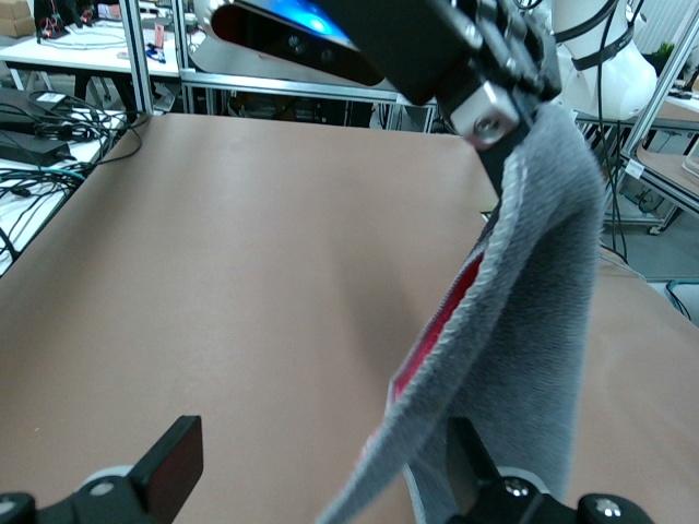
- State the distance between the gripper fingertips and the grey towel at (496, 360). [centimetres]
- Distance is 7.6cm.
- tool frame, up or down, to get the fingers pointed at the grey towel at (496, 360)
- Move up.
